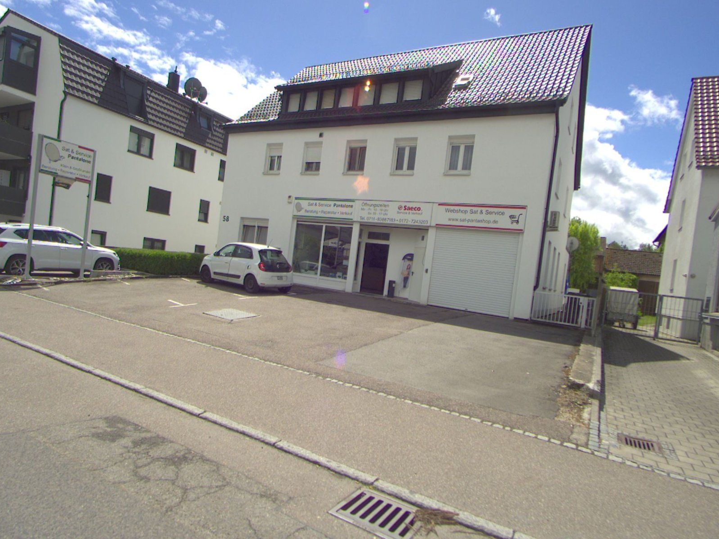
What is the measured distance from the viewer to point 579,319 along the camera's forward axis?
608 inches

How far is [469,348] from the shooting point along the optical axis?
29.6ft

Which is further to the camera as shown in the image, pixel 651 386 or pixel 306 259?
pixel 306 259

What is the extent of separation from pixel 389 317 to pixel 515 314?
16.7 ft

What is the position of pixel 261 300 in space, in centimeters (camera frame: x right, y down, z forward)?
(-288, 89, 1288)

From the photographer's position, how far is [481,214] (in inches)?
610

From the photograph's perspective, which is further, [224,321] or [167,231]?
[167,231]

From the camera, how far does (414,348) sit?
8520 mm

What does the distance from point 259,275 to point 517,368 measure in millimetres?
8648

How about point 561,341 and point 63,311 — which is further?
point 561,341

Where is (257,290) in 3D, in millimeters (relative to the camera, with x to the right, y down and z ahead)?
(-3244, 651, 13902)

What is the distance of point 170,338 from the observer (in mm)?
7570

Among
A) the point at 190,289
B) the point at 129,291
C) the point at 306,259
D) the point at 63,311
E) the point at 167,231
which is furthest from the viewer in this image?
the point at 167,231

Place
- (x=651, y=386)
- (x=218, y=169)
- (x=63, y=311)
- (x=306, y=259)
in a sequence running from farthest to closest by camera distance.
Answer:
(x=218, y=169) > (x=306, y=259) > (x=63, y=311) > (x=651, y=386)

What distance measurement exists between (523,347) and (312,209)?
11.3 meters

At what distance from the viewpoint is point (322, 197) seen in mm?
18508

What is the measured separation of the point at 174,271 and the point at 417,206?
368 inches

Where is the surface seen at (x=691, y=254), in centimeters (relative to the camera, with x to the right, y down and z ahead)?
(1319, -55, 1854)

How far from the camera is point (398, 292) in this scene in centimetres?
1771

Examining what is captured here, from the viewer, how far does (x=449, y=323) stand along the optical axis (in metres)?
12.1

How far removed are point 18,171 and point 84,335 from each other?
20.8 metres

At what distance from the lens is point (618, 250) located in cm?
4495

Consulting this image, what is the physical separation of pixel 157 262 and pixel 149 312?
6655mm
